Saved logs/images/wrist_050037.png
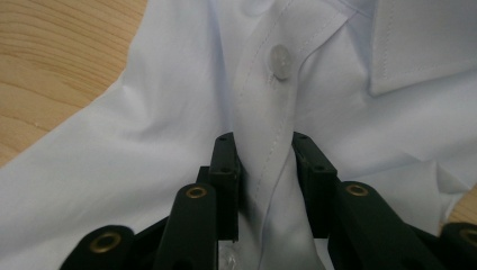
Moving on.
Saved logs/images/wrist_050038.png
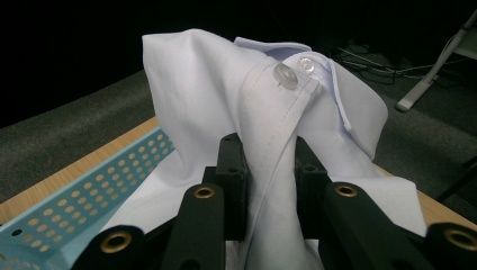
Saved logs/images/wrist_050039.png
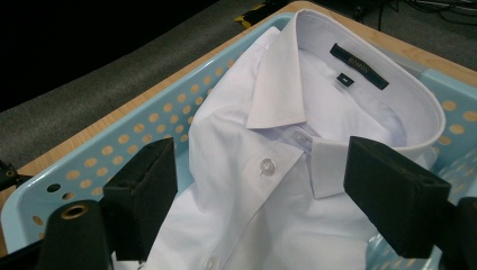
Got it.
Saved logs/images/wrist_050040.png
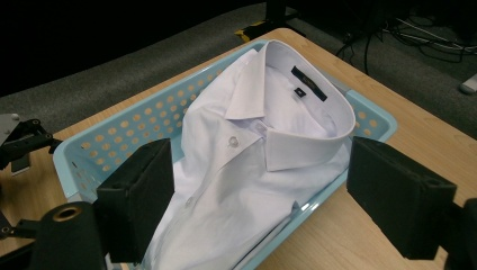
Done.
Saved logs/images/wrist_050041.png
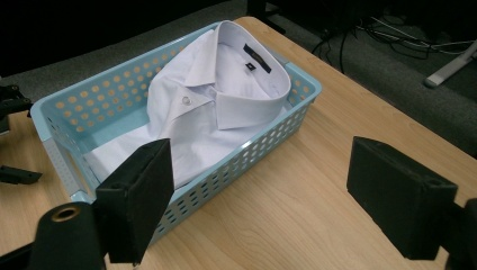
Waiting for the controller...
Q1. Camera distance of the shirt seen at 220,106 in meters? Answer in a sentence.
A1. It's roughly 0.322 m from the lens.

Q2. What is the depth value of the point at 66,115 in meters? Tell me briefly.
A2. 0.314 m.

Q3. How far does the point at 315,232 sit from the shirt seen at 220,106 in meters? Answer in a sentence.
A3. They're about 0.194 m apart.

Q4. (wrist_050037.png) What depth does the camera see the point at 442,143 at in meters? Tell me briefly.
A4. Around 0.101 m.

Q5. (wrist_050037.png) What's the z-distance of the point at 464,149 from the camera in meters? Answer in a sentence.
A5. Its depth is about 0.098 m.

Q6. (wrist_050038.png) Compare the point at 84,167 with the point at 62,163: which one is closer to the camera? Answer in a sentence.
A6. That would be the point at 84,167.

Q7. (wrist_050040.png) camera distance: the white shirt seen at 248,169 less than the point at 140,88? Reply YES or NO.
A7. YES

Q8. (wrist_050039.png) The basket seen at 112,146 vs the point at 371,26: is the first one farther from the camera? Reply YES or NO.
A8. NO

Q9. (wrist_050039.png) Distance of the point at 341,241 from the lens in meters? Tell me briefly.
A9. Roughly 0.169 m from the viewpoint.

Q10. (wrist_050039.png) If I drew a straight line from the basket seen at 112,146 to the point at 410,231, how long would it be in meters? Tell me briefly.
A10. Around 0.199 m.

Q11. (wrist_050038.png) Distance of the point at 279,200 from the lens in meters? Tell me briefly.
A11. Maybe 0.076 m.

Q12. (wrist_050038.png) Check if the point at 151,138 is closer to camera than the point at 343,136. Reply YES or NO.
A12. NO

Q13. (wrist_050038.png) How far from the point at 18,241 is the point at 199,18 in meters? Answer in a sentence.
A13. My estimate is 1.592 m.

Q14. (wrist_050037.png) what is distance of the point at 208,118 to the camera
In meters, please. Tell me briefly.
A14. Around 0.113 m.

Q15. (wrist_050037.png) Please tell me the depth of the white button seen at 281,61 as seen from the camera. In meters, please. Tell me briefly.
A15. 0.093 m, roughly.

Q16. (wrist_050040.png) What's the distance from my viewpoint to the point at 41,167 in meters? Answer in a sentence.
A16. It's 0.325 m away.

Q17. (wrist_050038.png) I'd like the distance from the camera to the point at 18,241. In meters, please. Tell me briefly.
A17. About 0.259 m from the camera.

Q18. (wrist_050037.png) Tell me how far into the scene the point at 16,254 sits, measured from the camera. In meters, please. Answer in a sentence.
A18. It's roughly 0.094 m from the lens.

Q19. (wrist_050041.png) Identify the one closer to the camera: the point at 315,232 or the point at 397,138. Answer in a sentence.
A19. The point at 315,232 is in front.

